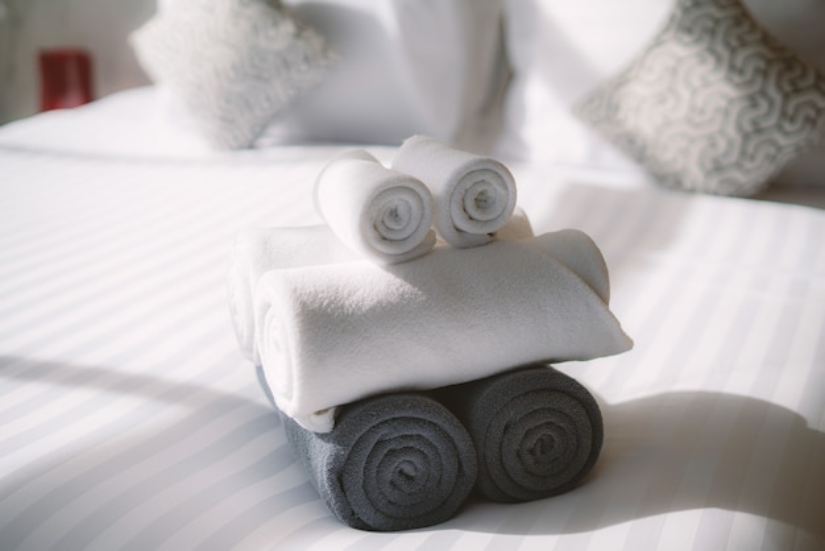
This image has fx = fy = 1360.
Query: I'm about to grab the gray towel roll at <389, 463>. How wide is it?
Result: About 12 cm.
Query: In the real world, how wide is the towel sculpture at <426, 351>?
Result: About 37 cm.
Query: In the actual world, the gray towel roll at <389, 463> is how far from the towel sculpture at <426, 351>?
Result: About 11 cm.
